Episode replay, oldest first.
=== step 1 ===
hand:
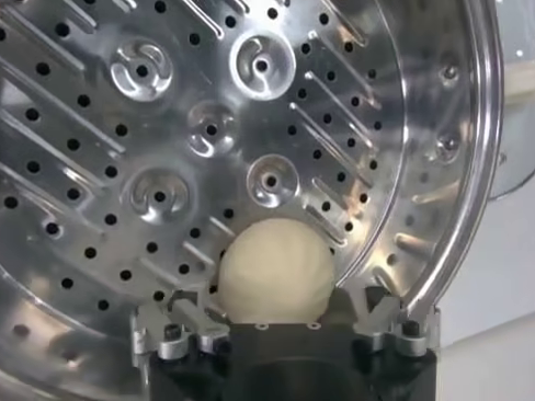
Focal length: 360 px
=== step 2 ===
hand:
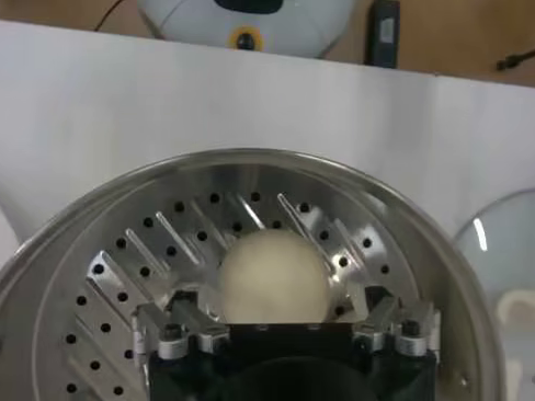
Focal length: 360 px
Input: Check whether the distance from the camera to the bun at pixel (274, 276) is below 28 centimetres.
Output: Yes.
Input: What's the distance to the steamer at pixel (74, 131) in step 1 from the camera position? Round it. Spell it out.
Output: Twenty centimetres.
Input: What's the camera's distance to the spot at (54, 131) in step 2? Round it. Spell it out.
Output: Thirty-six centimetres.
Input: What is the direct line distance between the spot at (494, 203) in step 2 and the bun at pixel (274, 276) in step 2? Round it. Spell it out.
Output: Thirty-five centimetres.
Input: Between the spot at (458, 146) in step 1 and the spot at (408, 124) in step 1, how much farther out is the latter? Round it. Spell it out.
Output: Three centimetres.
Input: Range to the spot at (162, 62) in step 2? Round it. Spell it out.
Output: Thirty-seven centimetres.
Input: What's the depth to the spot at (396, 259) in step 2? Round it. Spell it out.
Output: Twenty-six centimetres.
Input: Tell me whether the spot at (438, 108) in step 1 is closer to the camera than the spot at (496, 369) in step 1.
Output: Yes.
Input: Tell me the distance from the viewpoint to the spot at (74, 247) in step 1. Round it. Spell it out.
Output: Twenty-one centimetres.
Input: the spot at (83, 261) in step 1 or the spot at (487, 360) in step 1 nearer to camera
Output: The spot at (83, 261) in step 1.
